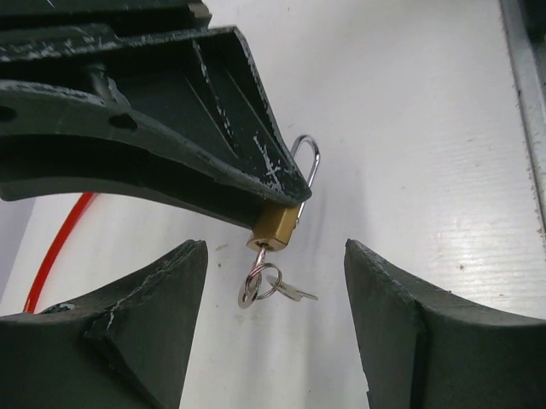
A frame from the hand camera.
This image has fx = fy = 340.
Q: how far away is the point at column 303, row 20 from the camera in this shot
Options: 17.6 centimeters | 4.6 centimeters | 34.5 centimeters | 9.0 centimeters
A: 34.5 centimeters
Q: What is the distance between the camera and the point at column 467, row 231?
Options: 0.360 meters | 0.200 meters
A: 0.200 meters
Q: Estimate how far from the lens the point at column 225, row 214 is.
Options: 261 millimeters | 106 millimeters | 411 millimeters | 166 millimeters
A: 166 millimeters
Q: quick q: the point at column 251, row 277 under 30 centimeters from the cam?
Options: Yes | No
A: Yes
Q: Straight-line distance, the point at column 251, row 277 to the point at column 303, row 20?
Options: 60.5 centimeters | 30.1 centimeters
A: 30.1 centimeters
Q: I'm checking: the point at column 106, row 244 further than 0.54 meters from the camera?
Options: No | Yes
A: No
